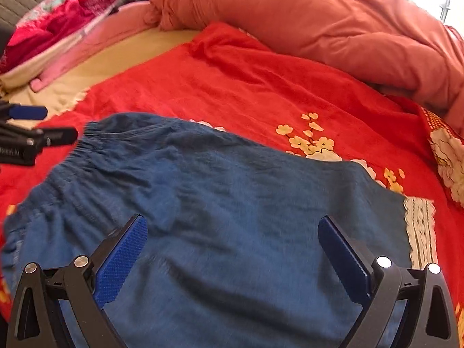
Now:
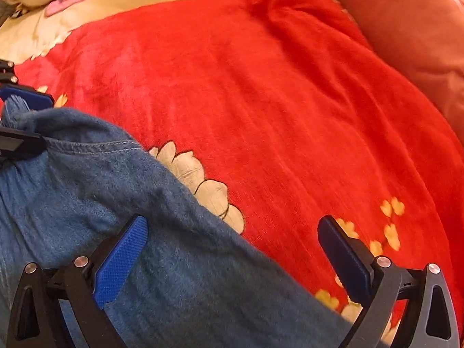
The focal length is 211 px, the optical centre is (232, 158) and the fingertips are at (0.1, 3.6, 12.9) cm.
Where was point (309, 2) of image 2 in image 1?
[227, 38]
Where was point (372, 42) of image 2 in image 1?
[269, 45]
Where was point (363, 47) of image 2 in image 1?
[264, 51]
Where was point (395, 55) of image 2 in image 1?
[284, 46]
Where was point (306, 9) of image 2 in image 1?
[227, 42]
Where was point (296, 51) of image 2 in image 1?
[229, 68]
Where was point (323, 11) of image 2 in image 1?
[237, 40]
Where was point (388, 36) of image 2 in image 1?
[277, 37]
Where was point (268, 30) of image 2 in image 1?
[209, 63]
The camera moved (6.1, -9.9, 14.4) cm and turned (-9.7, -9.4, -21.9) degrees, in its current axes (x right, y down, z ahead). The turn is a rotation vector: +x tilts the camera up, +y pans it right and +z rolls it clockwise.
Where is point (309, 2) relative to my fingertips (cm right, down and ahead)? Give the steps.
In image 1: (227, 38)
Lens distortion: too large to triangulate
Depth ≈ 20.4 cm
Right of the camera ≈ 9.9 cm
Down from the camera ≈ -20.2 cm
From the fingertips = (right, down, depth) - fingertips = (9.9, -20.2, 20.4) - (0.1, 3.6, 12.9) = (9.8, -23.8, 7.5) cm
Between the fingers? no
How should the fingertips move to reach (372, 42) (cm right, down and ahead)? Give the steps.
In image 1: (269, 45)
Lens distortion: too large to triangulate
Depth ≈ 19.3 cm
Right of the camera ≈ 17.8 cm
Down from the camera ≈ -14.7 cm
From the fingertips = (right, down, depth) - fingertips = (17.8, -14.7, 19.3) - (0.1, 3.6, 12.9) = (17.7, -18.3, 6.4) cm
Between the fingers? no
